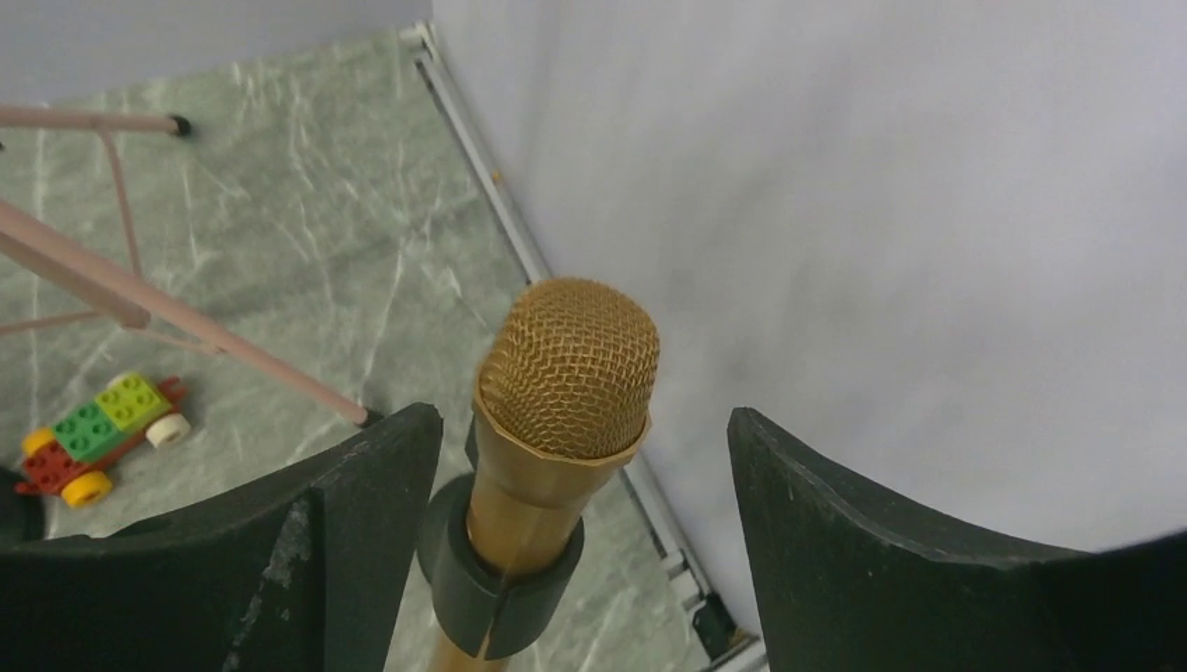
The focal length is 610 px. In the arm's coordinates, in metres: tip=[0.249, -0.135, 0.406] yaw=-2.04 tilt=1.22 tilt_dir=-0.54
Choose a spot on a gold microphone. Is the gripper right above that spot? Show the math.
Gold microphone: pixel (566, 371)
Spot straight below the gripper: (581, 409)
Gap right in the image ≈ -0.005 m
Gap up in the image ≈ 0.007 m
Image right, in the arm's axes = (cos(yaw), sin(yaw)) = (cos(-2.04), sin(-2.04)) = (-0.452, -0.892)
Image up, in the arm's axes = (-sin(yaw), cos(yaw)) = (0.892, -0.452)
Move = gap right × image right + gap up × image up = -0.005 × (-0.452, -0.892) + 0.007 × (0.892, -0.452) = (0.009, 0.001) m
Goal = tip + move = (0.249, -0.135) + (0.009, 0.001) = (0.258, -0.134) m
Distance to move = √(0.009² + 0.001²) = 0.009 m
Lined up (within 0.02 m)? 0.009 < 0.02, so yes
